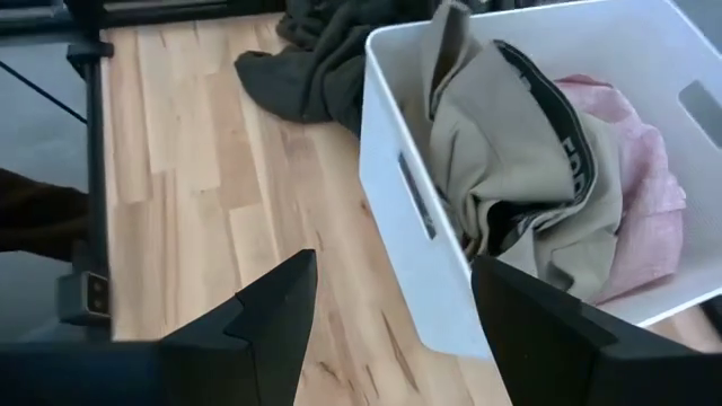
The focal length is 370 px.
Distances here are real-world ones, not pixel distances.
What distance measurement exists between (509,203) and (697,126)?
0.23 m

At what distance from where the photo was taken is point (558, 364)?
0.07 metres

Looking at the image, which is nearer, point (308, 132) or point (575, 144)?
point (575, 144)

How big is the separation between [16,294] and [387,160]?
1.18 m

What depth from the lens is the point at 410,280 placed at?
40.0 centimetres

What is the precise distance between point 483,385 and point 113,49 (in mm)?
698

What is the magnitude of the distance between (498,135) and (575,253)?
0.11 m

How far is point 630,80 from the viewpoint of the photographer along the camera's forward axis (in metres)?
0.40

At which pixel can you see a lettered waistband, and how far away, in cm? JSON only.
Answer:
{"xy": [556, 111], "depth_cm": 27.1}

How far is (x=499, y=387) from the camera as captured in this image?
0.42 m

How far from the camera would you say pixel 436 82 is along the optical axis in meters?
0.32

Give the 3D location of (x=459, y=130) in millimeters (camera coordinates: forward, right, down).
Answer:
(297, 78, -61)

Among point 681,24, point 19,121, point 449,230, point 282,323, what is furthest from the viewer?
point 19,121

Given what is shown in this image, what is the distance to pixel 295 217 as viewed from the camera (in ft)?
1.57

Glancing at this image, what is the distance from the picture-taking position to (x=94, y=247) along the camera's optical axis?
1.418ft

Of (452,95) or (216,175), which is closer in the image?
(452,95)

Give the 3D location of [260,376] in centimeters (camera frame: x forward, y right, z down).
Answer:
(6.3, -1.8, 2.9)

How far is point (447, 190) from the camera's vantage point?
0.31 meters
